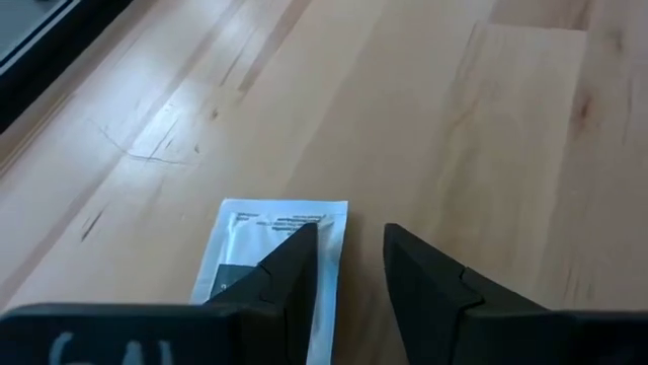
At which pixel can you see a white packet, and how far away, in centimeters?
[253, 248], 10.6 centimeters

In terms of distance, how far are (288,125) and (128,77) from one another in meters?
0.101

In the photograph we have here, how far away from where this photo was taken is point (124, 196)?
0.132m

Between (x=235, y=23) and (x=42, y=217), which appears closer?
(x=42, y=217)

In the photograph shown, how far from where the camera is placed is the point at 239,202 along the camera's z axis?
116 mm

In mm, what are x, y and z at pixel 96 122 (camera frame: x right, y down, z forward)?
(-112, -31, 158)

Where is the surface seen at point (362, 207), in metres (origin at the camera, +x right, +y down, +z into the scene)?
(0.012, 0.007, 0.106)

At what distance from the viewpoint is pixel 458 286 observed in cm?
6.6

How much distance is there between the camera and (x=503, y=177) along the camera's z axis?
0.100 m

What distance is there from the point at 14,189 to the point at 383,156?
167 mm

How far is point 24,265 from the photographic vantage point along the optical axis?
5.03 inches

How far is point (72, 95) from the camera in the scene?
0.564 ft

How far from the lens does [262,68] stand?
0.147m

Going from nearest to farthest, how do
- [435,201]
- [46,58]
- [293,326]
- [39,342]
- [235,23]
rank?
1. [39,342]
2. [293,326]
3. [435,201]
4. [235,23]
5. [46,58]

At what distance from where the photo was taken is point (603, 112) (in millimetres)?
102

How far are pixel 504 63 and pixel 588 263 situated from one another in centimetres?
7.3

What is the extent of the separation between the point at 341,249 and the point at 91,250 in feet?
0.318

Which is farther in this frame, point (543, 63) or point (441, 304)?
point (543, 63)
